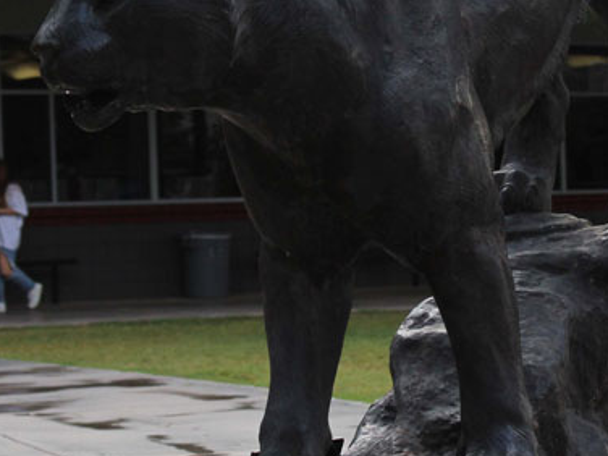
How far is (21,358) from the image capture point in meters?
17.1

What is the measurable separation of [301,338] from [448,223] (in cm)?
44

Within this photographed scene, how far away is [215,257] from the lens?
2650 cm

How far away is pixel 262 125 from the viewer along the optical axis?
394cm

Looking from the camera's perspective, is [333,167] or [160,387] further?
[160,387]

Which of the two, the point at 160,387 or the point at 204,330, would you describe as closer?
the point at 160,387

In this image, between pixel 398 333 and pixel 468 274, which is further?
pixel 398 333

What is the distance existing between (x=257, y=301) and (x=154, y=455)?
50.4 ft

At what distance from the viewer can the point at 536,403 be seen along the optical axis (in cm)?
448

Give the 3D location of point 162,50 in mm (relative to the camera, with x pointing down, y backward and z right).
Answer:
(-319, -3679, -255)

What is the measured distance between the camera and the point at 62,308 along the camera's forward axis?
2559cm

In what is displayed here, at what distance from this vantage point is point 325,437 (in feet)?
14.3

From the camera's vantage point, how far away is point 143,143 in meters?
27.2

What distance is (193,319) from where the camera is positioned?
71.9 feet

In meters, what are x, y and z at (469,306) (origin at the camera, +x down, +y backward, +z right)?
(0.16, -4.13, 0.34)

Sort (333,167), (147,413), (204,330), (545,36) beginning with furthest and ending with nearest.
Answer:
(204,330) → (147,413) → (545,36) → (333,167)

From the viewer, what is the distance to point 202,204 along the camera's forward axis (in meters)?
27.4

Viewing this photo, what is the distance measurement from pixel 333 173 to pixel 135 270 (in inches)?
914

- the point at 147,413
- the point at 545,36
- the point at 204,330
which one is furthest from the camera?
the point at 204,330

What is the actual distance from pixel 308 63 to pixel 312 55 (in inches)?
0.7

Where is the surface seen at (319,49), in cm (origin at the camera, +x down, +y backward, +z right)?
(-34, -389, 3)

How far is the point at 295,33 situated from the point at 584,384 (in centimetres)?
136

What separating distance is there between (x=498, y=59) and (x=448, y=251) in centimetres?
63
